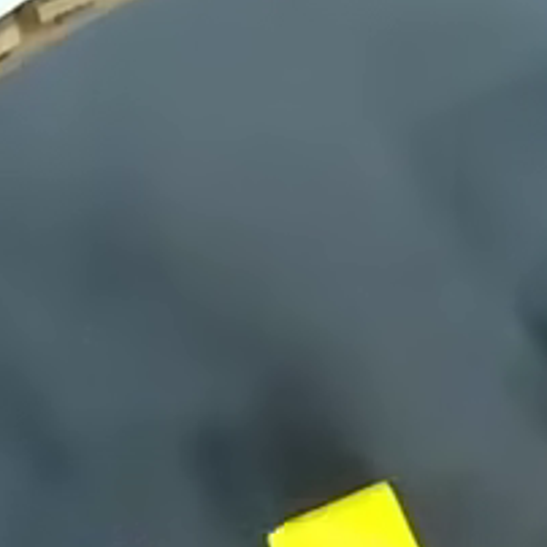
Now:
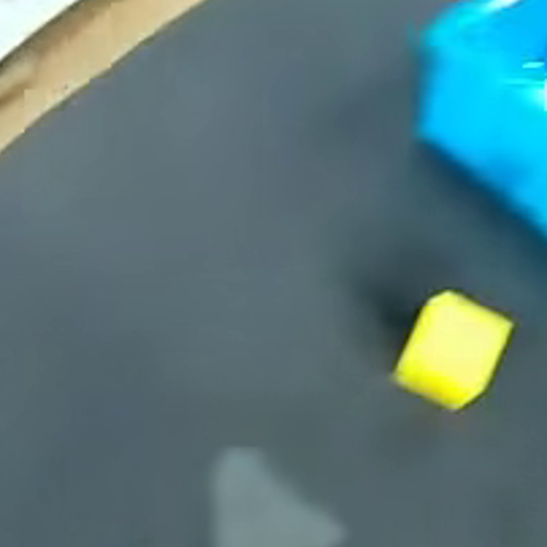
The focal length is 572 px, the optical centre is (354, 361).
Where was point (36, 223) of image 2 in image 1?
[79, 148]
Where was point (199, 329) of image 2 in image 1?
[308, 357]
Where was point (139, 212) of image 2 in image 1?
[237, 160]
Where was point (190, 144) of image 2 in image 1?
[326, 80]
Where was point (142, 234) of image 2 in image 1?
[237, 193]
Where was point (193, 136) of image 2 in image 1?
[331, 70]
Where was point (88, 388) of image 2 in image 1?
[119, 415]
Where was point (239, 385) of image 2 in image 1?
[360, 458]
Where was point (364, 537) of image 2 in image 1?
out of view
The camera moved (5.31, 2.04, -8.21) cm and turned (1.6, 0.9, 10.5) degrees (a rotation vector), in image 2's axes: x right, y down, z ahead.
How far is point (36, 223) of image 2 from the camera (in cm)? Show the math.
In image 1: (79, 148)
Lens distortion: too large to triangulate
Estimated depth ≈ 25.6 cm
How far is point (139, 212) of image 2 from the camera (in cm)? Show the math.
In image 1: (237, 160)
Lens distortion: too large to triangulate
Estimated depth ≈ 25.8 cm
